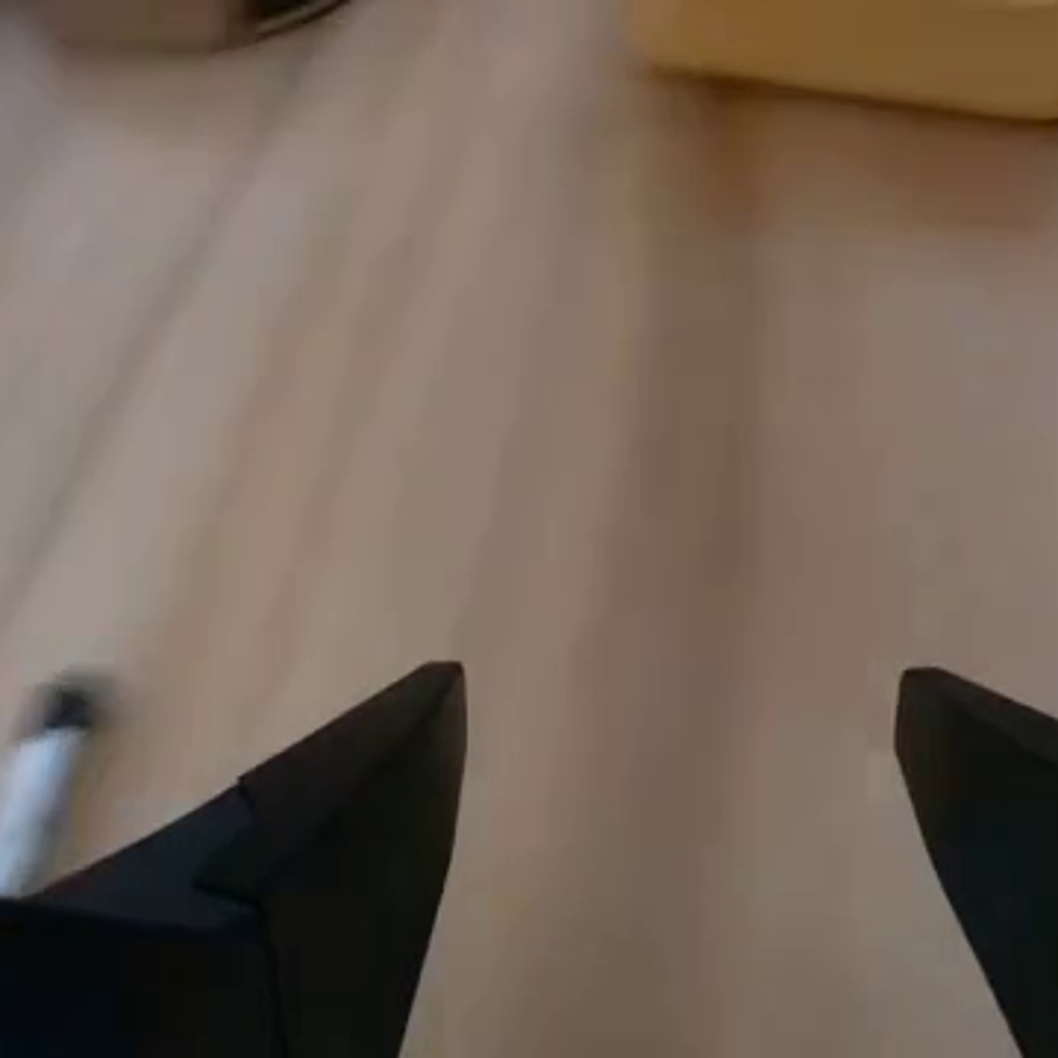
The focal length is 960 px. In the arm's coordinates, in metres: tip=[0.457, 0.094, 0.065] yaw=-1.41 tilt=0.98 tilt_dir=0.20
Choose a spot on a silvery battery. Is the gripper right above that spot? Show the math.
Silvery battery: pixel (30, 792)
Going straight down, the gripper lands at: (674, 863)
Gap right in the picture ≈ -0.111 m
Gap up in the picture ≈ 0.012 m
Picture right, in the arm's axes = (cos(yaw), sin(yaw)) = (cos(-1.41), sin(-1.41)) = (0.160, -0.987)
Picture up, in the arm's axes = (-sin(yaw), cos(yaw)) = (0.987, 0.160)
Move = gap right × picture right + gap up × picture up = -0.111 × (0.160, -0.987) + 0.012 × (0.987, 0.160) = (-0.006, 0.111) m
Goal = tip + move = (0.457, 0.094) + (-0.006, 0.111) = (0.451, 0.205) m
Distance to move = √((-0.006)² + 0.111²) = 0.111 m
Lined up (within 0.02 m)? 0.111 ≥ 0.02, so no
